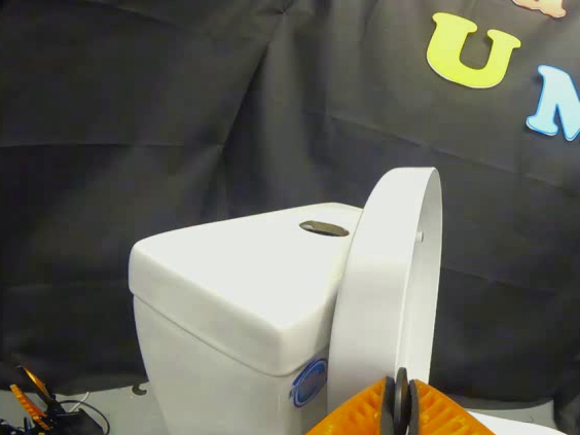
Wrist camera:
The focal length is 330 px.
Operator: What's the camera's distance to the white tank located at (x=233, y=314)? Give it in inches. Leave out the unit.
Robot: 4.8
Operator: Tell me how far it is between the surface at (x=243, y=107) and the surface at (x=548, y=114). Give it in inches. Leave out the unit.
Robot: 21.1
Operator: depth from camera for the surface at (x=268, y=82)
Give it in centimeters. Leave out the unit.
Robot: 55.1
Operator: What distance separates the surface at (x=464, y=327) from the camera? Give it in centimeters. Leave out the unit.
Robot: 51.9
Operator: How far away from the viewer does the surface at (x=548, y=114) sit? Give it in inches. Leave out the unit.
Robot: 15.9
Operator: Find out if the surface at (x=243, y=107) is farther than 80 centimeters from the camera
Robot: no
